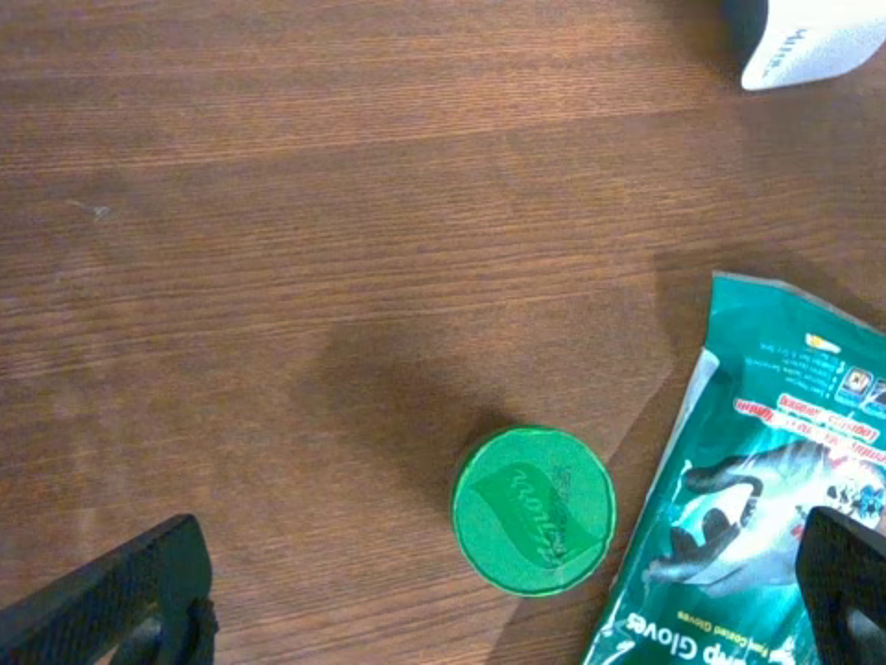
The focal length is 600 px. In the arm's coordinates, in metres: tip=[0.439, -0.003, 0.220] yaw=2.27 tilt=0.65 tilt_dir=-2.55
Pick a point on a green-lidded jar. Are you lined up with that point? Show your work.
Green-lidded jar: pixel (532, 490)
Spot straight below the gripper: (473, 487)
Gap right in the image ≈ 0.024 m
Gap up in the image ≈ -0.001 m
Image right, in the arm's axes = (cos(yaw), sin(yaw)) = (cos(2.27), sin(2.27)) = (-0.644, 0.765)
Image up, in the arm's axes = (-sin(yaw), cos(yaw)) = (-0.765, -0.644)
Move = gap right * image right + gap up * image up = 0.024 * (-0.644, 0.765) + (-0.001) * (-0.765, -0.644) = (-0.015, 0.019) m
Target = tip + move = (0.439, -0.003) + (-0.015, 0.019) = (0.424, 0.016) m
Distance to move = sqrt((-0.015)^2 + 0.019^2) = 0.024 m
Lined up (within 0.02 m)? 0.024 >= 0.02, so no
